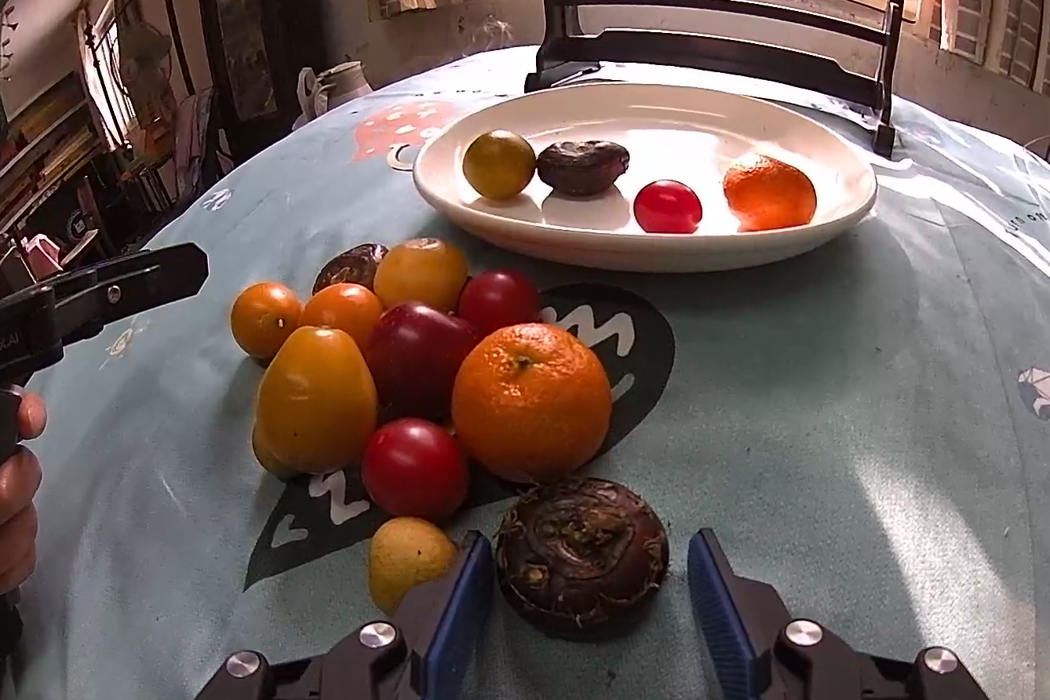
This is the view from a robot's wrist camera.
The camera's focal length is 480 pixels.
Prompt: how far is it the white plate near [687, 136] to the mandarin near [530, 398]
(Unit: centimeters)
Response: Close to 27.0 centimeters.

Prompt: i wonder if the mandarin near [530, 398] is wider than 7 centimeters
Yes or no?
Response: no

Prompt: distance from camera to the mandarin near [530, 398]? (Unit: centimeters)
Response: Maybe 11.9 centimeters.

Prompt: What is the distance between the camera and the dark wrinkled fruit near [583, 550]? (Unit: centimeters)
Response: I'd say 10.7 centimeters.

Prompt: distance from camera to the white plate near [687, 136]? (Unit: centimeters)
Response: That's 29.0 centimeters.

